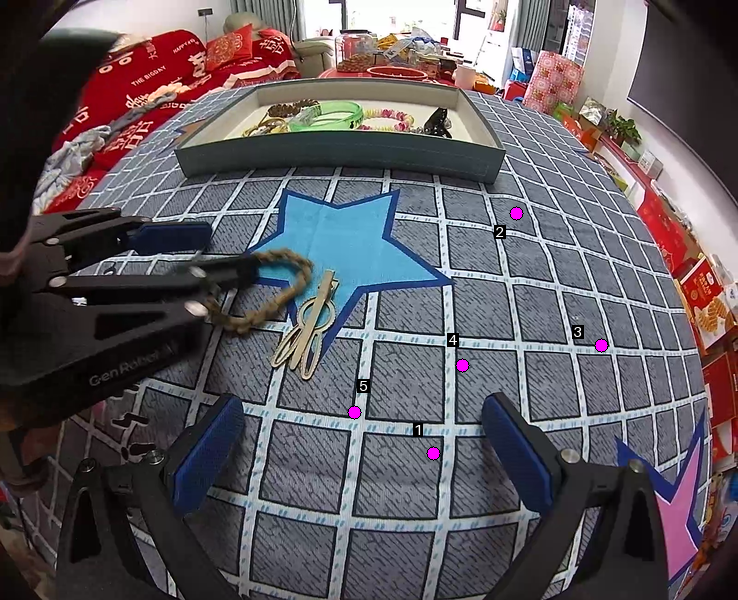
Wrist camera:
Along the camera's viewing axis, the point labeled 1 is 106 millimetres out.
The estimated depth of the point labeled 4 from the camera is 127 millimetres.
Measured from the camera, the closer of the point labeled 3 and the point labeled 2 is the point labeled 3.
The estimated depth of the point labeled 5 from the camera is 117 millimetres.
